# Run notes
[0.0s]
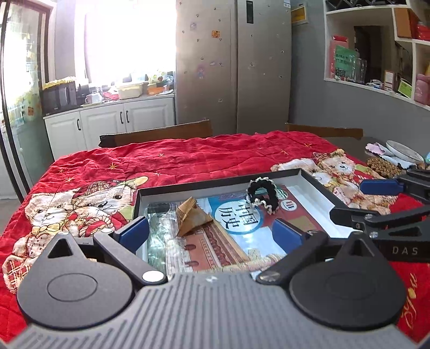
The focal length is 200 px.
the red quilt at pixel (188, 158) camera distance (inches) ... 19.8
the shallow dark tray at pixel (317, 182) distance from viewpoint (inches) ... 13.3
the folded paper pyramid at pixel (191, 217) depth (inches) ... 10.6
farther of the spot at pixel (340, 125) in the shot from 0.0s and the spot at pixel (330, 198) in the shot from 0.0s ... spot at pixel (340, 125) in the shot from 0.0s
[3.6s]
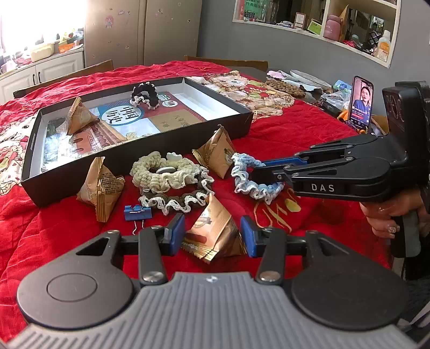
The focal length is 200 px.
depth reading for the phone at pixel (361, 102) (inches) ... 16.1
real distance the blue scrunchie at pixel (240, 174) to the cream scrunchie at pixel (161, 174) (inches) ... 3.1
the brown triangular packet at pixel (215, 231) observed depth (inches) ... 5.1
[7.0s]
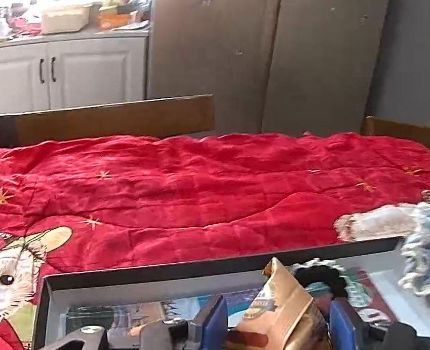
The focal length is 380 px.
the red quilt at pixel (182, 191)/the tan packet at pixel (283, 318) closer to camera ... tan packet
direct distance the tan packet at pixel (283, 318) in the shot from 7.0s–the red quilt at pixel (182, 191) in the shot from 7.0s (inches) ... 12.6
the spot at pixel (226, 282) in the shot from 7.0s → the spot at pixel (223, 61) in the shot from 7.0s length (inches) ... 45.9
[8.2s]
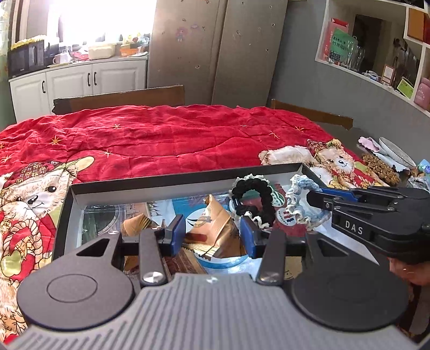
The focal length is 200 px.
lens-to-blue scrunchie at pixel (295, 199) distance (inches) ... 8.1
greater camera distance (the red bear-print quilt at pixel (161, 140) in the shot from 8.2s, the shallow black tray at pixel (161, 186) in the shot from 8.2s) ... red bear-print quilt
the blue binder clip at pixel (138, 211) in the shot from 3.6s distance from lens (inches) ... 6.7
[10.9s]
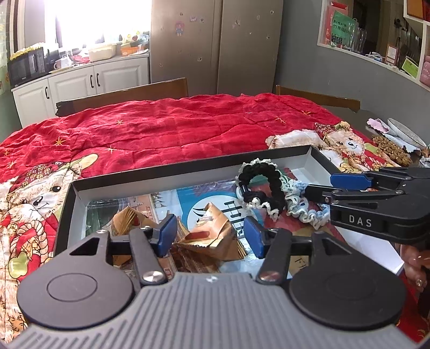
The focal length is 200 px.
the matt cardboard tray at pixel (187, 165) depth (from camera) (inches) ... 8.7
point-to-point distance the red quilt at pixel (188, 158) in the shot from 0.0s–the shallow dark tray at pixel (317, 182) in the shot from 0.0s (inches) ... 12.2
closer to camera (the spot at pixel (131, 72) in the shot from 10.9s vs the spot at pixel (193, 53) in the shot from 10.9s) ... spot at pixel (193, 53) in the shot from 10.9s
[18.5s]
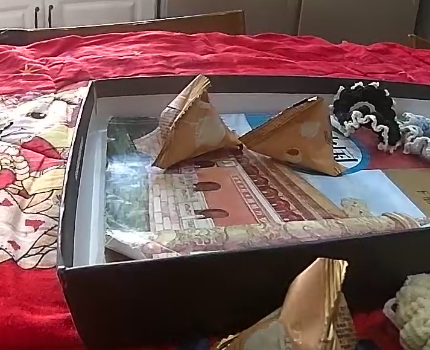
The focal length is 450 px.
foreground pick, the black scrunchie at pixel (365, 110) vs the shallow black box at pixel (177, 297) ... shallow black box
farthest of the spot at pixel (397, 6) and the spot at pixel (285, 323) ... spot at pixel (397, 6)
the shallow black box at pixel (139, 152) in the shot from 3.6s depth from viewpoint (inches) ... 8.2
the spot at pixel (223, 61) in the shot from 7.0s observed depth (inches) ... 52.9
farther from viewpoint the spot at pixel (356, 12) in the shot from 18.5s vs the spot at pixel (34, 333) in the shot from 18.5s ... spot at pixel (356, 12) in the shot from 18.5s
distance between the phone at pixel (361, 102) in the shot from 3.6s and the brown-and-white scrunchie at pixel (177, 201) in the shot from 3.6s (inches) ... 21.1
